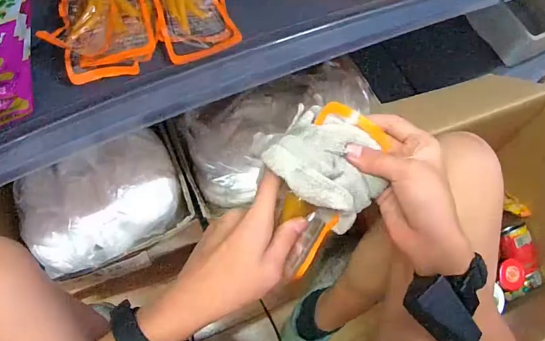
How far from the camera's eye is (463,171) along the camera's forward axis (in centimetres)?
35.2

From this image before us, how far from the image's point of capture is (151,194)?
51.9cm

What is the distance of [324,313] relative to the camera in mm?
617

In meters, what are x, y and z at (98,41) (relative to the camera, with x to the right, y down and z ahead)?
(-0.160, -0.112, 0.336)

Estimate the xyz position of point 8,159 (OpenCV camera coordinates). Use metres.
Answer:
(-0.278, -0.002, 0.368)

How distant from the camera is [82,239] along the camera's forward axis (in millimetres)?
504

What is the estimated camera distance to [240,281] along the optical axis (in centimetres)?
30.3

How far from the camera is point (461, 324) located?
0.274m

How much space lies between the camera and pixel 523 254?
0.713 m

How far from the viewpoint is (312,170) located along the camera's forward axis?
0.994ft

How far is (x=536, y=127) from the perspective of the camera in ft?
1.979
